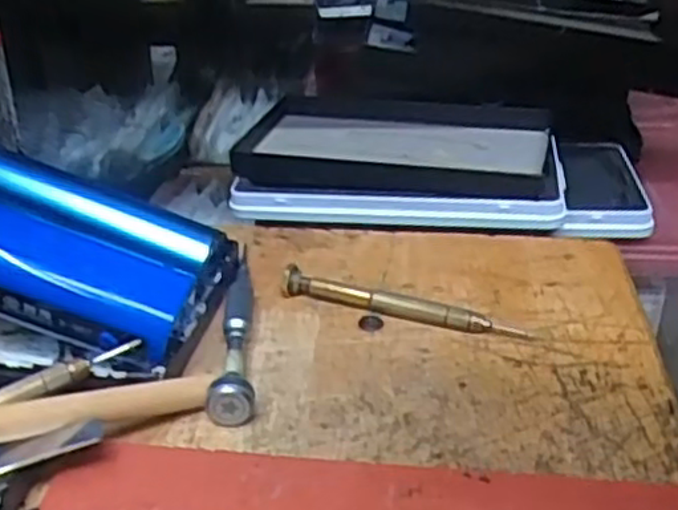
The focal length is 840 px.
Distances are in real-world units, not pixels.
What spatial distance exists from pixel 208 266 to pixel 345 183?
4.70 inches

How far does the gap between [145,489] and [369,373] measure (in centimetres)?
9.8

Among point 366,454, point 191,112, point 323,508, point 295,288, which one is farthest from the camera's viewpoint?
point 191,112

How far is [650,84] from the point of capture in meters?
0.49

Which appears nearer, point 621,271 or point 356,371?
point 356,371

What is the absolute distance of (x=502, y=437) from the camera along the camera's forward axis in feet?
0.98

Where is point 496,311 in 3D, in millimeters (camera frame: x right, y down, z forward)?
(68, 24, 364)

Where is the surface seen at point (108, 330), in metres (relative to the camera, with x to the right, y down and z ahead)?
(-0.084, 0.027, 0.307)

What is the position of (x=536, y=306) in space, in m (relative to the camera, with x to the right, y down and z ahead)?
(0.087, 0.022, 0.369)

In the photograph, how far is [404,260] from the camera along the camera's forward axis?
0.40 metres

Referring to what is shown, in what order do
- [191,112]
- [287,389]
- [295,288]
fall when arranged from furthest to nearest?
[191,112] → [295,288] → [287,389]

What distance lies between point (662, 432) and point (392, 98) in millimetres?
285

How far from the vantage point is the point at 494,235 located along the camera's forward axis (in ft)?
1.40

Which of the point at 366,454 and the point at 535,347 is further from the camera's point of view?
the point at 535,347

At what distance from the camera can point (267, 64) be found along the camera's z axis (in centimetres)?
81.1

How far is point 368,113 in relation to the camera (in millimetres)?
524

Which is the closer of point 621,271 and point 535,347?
point 535,347

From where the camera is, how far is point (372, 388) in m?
0.32

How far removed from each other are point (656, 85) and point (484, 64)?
102 mm

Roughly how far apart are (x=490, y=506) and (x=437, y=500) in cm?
1.7

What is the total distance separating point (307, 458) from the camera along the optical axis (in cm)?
28.5

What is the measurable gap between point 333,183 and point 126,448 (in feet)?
0.69

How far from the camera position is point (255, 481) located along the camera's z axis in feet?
0.90
